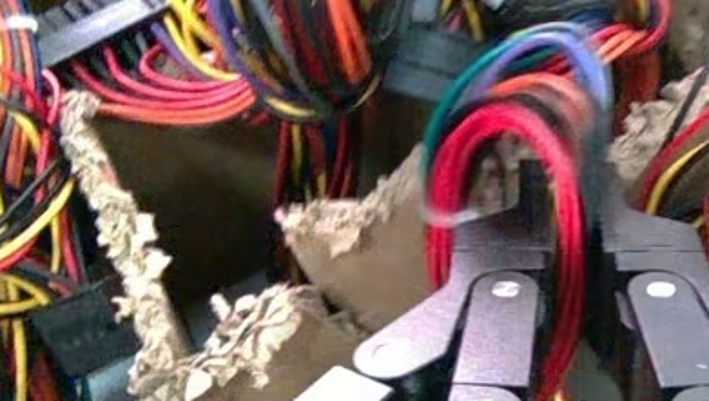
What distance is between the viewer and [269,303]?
17.0 centimetres

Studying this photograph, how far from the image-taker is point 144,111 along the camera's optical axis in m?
0.196

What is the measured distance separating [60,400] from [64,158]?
0.063 meters

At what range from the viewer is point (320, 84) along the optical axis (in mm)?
163

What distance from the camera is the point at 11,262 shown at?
0.176 m

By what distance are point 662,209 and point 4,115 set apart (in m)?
0.143

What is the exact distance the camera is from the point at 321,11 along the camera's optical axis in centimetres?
14.5

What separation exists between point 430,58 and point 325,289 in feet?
0.185

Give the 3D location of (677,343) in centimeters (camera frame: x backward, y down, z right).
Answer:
(-9.3, 1.8, 4.0)

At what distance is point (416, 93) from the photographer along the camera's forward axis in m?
0.178

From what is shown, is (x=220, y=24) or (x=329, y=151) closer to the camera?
(x=220, y=24)

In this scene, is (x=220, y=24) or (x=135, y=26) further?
(x=135, y=26)

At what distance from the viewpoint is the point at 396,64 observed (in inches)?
6.98

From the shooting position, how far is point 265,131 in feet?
0.779

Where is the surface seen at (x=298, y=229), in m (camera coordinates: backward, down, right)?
(-0.180, 0.006, -0.011)

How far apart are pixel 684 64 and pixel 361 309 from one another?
13.3cm

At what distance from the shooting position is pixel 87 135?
0.613 ft

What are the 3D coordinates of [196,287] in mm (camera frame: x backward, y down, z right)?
(-279, 29, -50)

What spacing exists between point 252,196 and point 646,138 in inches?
4.94
